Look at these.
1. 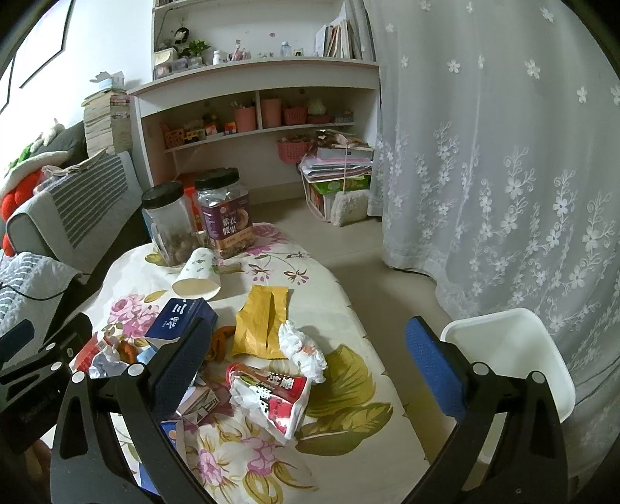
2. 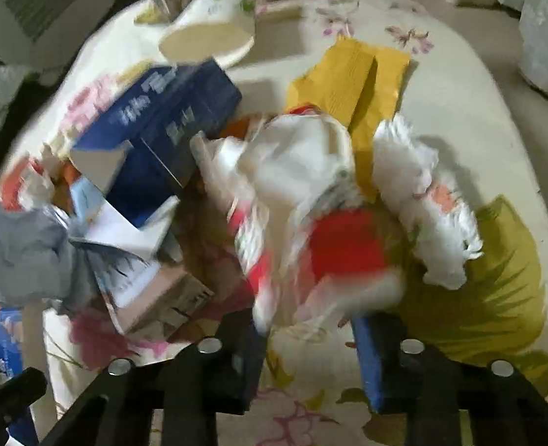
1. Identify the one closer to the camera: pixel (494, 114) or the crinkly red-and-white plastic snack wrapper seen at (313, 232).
The crinkly red-and-white plastic snack wrapper seen at (313, 232).
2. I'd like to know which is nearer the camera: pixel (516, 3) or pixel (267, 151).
Pixel (267, 151).
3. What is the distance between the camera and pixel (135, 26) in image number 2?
12.7 inches.
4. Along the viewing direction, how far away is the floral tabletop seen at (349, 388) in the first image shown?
9.4 inches.
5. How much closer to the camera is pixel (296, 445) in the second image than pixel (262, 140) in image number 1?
41.9 inches.
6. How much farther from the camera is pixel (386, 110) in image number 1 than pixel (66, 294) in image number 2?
22.0 inches.
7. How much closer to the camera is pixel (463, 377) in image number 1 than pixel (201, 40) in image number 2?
5.8 inches.
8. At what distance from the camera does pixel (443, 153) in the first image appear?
20.5 inches.
